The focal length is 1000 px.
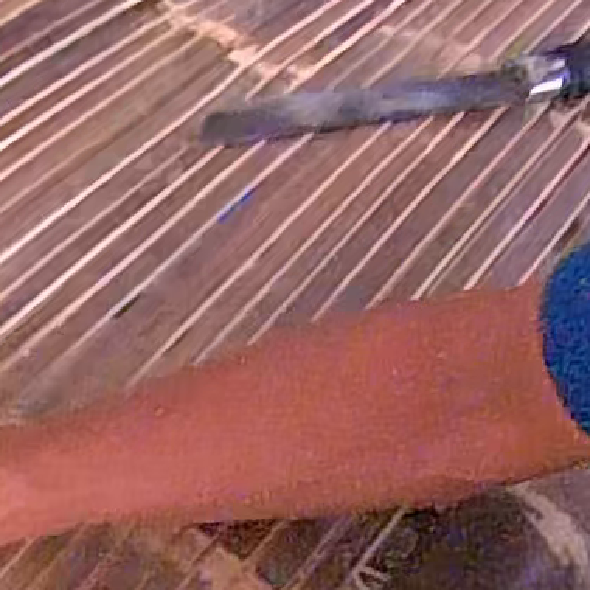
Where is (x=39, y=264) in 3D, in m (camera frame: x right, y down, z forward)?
(-0.140, -0.017, 0.541)

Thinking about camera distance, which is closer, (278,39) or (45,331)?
(45,331)

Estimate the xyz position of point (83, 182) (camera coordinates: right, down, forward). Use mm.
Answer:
(-124, -66, 579)

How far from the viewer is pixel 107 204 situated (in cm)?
57.3

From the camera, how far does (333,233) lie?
0.577 meters

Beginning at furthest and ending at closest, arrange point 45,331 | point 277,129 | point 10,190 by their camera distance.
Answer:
point 277,129, point 10,190, point 45,331

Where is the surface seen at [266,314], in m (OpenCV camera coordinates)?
(-0.016, 0.010, 0.538)

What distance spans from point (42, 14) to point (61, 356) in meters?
0.290

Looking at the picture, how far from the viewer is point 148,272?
0.548m

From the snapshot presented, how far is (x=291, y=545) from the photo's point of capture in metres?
0.439

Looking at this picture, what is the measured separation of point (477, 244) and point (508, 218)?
33 mm

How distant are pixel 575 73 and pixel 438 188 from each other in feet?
0.471

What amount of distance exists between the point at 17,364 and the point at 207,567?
15.0 cm

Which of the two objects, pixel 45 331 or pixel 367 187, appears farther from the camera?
pixel 367 187

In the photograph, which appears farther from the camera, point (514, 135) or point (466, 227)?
point (514, 135)

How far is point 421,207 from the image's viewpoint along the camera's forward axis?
1.980 feet

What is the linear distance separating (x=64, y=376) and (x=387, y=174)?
9.31 inches

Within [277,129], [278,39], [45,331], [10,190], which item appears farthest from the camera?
[278,39]

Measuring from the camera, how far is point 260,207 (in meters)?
0.586

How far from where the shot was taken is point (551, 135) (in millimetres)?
666

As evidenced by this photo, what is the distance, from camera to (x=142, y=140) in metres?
0.603

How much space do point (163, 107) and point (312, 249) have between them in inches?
5.77

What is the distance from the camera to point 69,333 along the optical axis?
51.8 centimetres
